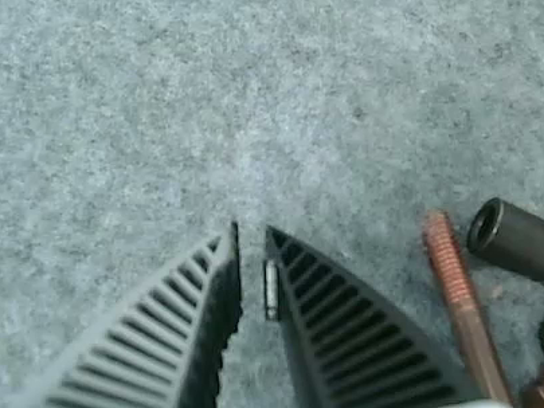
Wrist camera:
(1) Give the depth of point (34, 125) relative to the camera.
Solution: 16.9 centimeters.
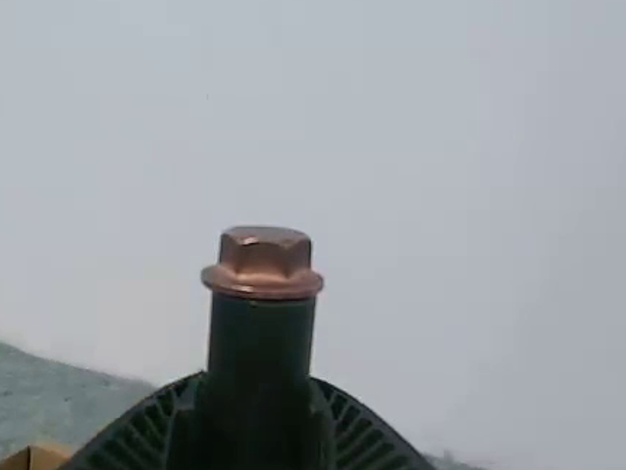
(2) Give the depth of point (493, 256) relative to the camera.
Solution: 39.6 centimeters.
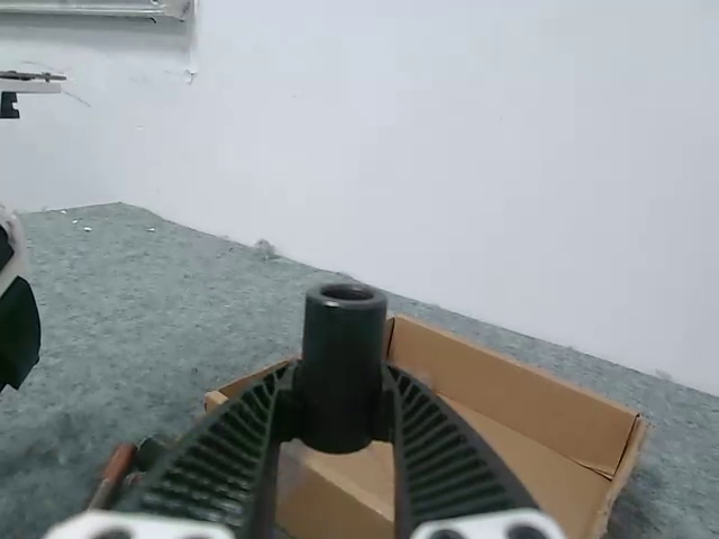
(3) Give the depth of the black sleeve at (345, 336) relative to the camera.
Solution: 10.4 centimeters.
